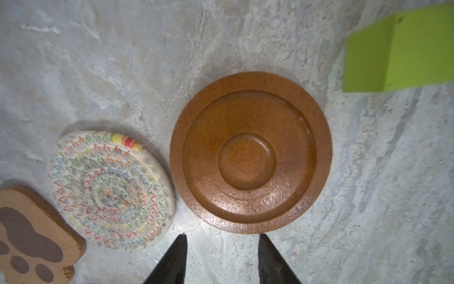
### Zoomed in at the top of this image and scrolling down, which of the brown wooden disc at (251, 143) or the cream woven round at (112, 190) comes into view first?
the brown wooden disc

### Gust hitting the lime green block at (399, 55) on its centre-facing side: would it move left or right in the photo?
right

### If a flash went off at the camera, which object would its light reach last, the cream woven round at (112, 190) or the lime green block at (399, 55)?
the cream woven round

### If the lime green block at (399, 55) swapped spots with whatever lies at the centre of the frame, would the centre item head left or right?
right

### Dragging a cursor across the photo from the right edge to the left edge, which would it pass first, the cream woven round at (112, 190) or the brown wooden disc at (251, 143)?
the brown wooden disc

### Would it be false to say the cream woven round at (112, 190) is to the left of the brown wooden disc at (251, 143) from the camera's view?
no

